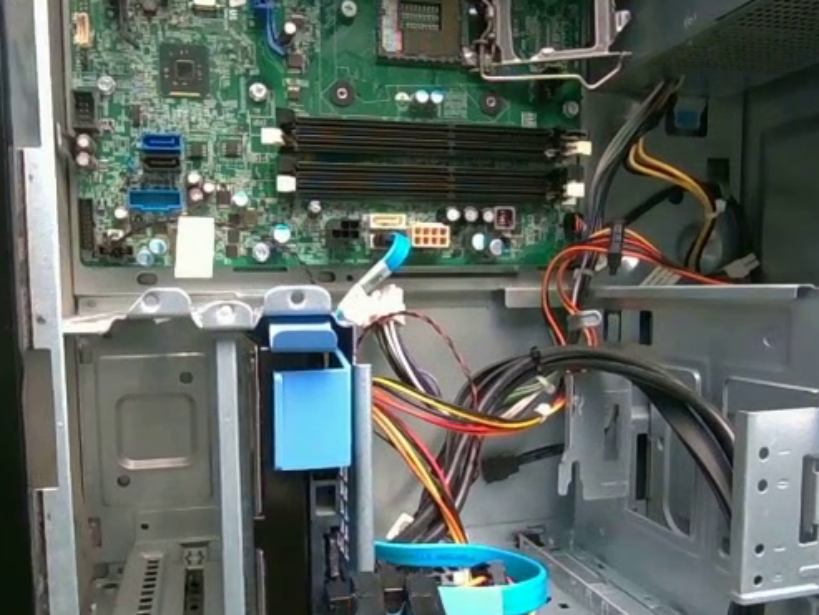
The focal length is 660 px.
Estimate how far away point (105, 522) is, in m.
0.309
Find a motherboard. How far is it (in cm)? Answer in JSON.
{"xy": [279, 108], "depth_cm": 28.1}
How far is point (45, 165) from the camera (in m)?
0.143
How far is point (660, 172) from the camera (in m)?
0.298
